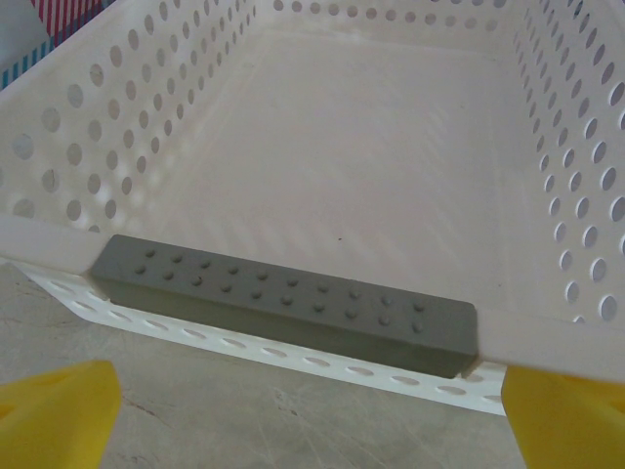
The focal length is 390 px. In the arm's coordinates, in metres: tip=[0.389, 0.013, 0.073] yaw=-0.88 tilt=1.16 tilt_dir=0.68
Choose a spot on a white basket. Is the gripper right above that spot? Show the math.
White basket: pixel (342, 166)
Going straight down, the gripper lands at: (310, 381)
Error right in the image: about 0.020 m
Error up in the image: about 0.135 m
Image right, in the arm's axes = (cos(yaw), sin(yaw)) = (cos(-0.88), sin(-0.88)) = (0.637, -0.771)
Image up, in the arm's axes = (-sin(yaw), cos(yaw)) = (0.771, 0.637)
Move = error right * image right + error up * image up = 0.020 * (0.637, -0.771) + 0.135 * (0.771, 0.637) = (0.117, 0.071) m
Goal = tip + move = (0.389, 0.013) + (0.117, 0.071) = (0.506, 0.084) m
Length of the move = sqrt(0.117^2 + 0.071^2) = 0.137 m
Lined up (within 0.02 m)? 0.137 >= 0.02, so no
